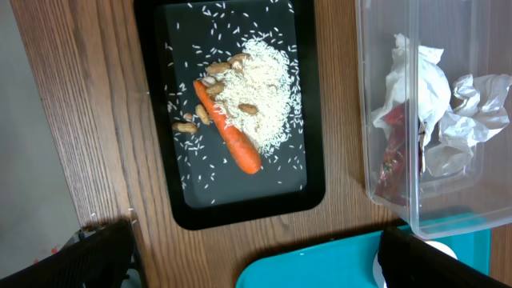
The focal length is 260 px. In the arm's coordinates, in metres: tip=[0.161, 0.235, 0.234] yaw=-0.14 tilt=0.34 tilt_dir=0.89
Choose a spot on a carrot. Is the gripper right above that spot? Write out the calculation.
Carrot: at (244, 153)
Spot straight below the gripper: (222, 140)
Error right in the picture ≈ 0.026 m
Error up in the picture ≈ -0.012 m
Picture right, in the arm's axes = (cos(yaw), sin(yaw)) = (cos(-0.14), sin(-0.14)) = (0.990, -0.140)
Picture up, in the arm's axes = (-sin(yaw), cos(yaw)) = (0.140, 0.990)
Move = error right × picture right + error up × picture up = 0.026 × (0.990, -0.140) + (-0.012) × (0.140, 0.990) = (0.024, -0.016) m
Target = tip + move = (0.161, 0.235) + (0.024, -0.016) = (0.185, 0.219) m
Length of the move = √(0.024² + (-0.016)²) = 0.029 m
Lined up (within 0.02 m)? 0.029 ≥ 0.02, so no
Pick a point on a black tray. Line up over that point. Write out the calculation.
Black tray: at (242, 197)
Spot straight below the gripper: (222, 140)
Error right in the picture ≈ 0.027 m
Error up in the picture ≈ -0.076 m
Picture right, in the arm's axes = (cos(yaw), sin(yaw)) = (cos(-0.14), sin(-0.14)) = (0.990, -0.140)
Picture up, in the arm's axes = (-sin(yaw), cos(yaw)) = (0.140, 0.990)
Move = error right × picture right + error up × picture up = 0.027 × (0.990, -0.140) + (-0.076) × (0.140, 0.990) = (0.016, -0.079) m
Target = tip + move = (0.161, 0.235) + (0.016, -0.079) = (0.177, 0.156) m
Length of the move = √(0.016² + (-0.079)²) = 0.081 m
Lined up before the move (within 0.02 m)? 0.081 ≥ 0.02, so no
